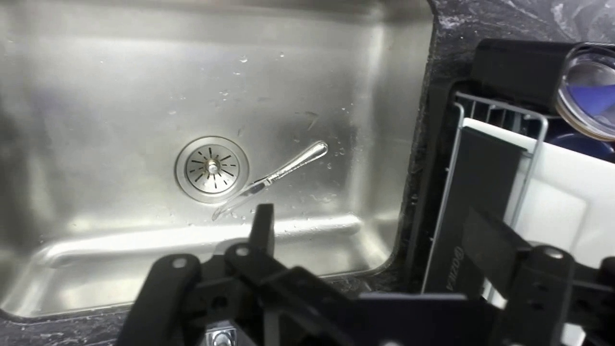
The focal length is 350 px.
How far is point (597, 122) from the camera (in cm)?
31.5
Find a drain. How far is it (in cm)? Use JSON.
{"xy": [212, 161], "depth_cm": 55.7}
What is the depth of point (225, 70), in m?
0.508
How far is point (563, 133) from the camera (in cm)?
33.3
